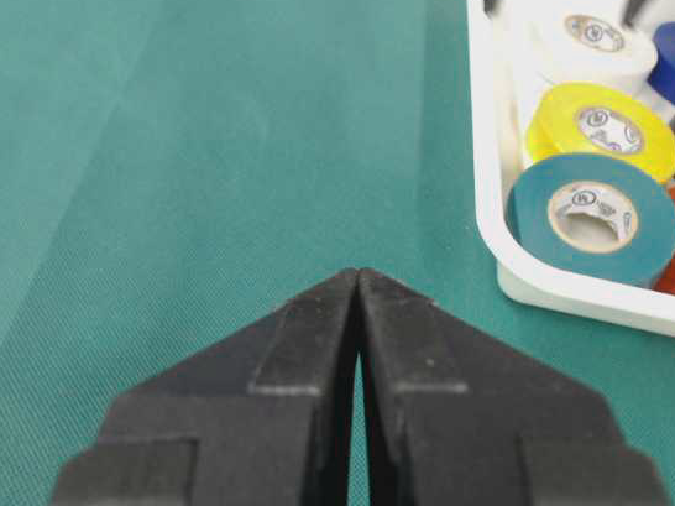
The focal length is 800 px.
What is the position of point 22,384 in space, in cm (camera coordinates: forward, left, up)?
(25.1, 9.8, -4.1)

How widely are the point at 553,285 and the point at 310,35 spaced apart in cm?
19.5

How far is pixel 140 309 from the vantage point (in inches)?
10.88

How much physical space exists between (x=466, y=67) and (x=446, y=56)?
12 mm

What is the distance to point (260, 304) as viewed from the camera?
286 millimetres

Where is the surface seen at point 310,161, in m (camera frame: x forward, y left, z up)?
(0.341, 0.011, 0.039)

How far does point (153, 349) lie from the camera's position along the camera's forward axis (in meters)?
0.266

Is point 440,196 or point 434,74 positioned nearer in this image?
point 440,196

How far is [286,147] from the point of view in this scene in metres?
0.344

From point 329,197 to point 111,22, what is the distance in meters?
0.148

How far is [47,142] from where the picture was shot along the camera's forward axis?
32.5cm

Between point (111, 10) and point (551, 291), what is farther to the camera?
point (111, 10)

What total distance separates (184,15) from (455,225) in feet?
0.581

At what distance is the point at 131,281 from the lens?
0.284 meters

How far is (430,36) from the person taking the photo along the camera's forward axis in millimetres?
418

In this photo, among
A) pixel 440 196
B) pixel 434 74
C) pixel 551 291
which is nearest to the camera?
pixel 551 291

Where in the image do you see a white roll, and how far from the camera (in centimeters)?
(592, 38), 42.1 centimeters

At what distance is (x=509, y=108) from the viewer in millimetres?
392
